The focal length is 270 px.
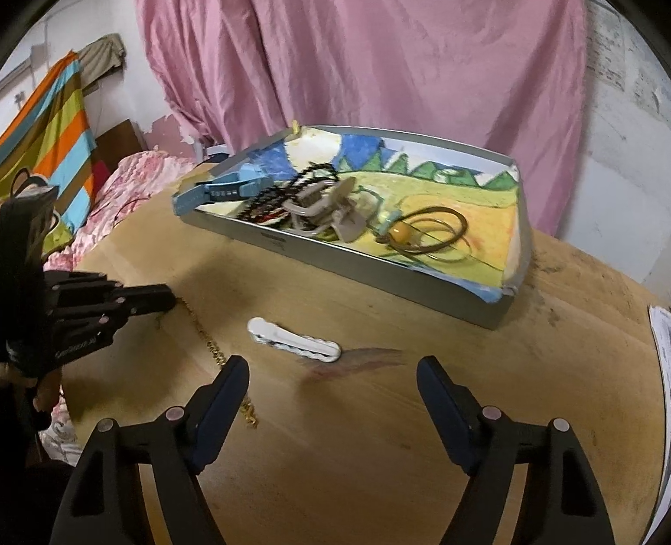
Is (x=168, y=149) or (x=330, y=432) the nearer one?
(x=330, y=432)

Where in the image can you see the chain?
[211,347]

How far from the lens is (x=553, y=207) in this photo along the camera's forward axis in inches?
20.88

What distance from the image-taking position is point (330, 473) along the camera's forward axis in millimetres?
104

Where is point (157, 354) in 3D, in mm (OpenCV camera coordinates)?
(-135, 60, 162)

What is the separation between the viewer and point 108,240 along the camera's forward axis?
0.31 metres

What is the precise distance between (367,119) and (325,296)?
780mm

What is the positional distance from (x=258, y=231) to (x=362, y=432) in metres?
0.16

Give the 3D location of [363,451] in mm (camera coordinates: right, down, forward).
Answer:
(14, 89, 111)

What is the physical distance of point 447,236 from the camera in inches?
8.19

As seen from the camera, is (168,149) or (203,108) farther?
(168,149)

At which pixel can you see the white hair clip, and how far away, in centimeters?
(293, 343), 15.3 centimeters

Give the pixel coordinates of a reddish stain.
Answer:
(359,362)

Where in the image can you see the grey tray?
(359, 264)

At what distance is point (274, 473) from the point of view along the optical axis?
10.5 centimetres

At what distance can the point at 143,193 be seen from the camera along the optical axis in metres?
1.24

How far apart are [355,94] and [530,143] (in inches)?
21.55

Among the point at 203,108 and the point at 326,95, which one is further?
the point at 203,108

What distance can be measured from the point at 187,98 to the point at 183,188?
1.19m

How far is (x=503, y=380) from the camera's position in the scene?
12.4 cm

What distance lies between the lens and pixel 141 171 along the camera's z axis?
1.44 metres
